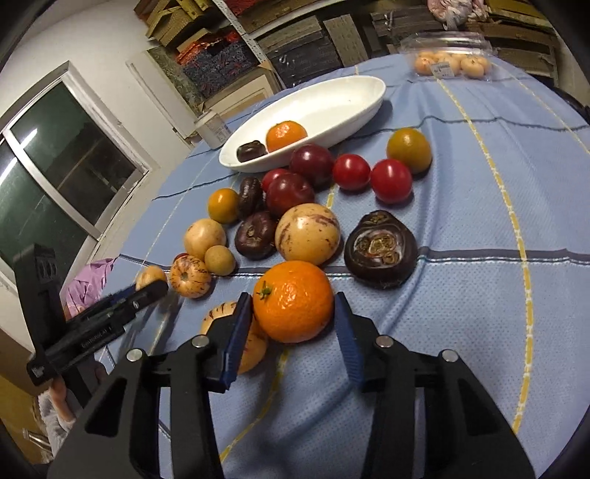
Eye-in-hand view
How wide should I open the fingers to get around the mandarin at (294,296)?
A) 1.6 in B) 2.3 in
A
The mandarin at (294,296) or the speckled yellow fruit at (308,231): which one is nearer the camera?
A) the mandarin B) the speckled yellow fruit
A
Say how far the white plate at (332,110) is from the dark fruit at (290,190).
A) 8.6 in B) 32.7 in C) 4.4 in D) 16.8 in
A
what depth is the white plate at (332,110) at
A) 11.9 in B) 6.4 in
A
